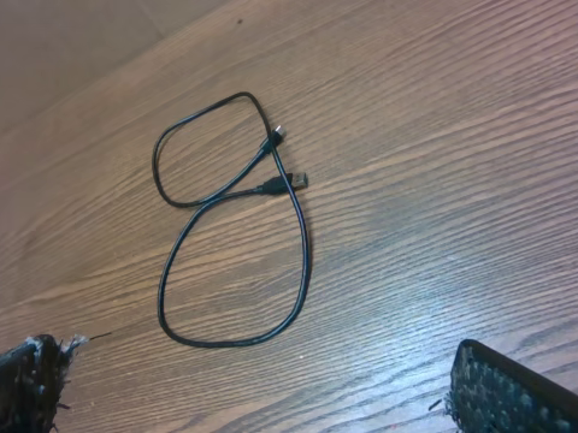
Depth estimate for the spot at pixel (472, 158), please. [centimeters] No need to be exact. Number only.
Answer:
31
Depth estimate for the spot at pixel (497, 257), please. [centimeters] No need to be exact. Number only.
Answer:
27
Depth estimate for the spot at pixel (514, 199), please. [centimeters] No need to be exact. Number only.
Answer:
28
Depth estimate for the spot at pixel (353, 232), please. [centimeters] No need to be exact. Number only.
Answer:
32
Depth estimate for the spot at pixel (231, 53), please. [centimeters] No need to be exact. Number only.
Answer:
50
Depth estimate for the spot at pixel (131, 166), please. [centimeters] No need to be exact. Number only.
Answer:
47
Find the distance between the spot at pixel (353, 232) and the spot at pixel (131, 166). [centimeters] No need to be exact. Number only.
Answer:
30
